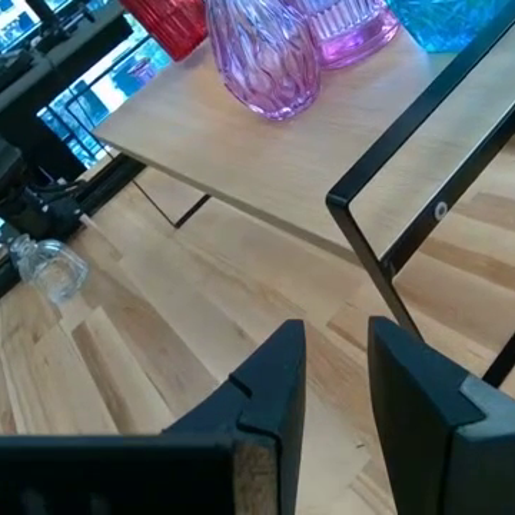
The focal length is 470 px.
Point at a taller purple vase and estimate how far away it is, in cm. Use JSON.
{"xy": [262, 43], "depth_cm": 24.6}
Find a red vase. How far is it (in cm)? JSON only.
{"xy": [173, 20], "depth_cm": 42.4}
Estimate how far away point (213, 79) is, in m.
0.395
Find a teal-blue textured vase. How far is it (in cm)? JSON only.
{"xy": [444, 22], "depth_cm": 22.8}
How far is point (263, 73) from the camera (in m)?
0.253
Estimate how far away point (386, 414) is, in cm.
8.8
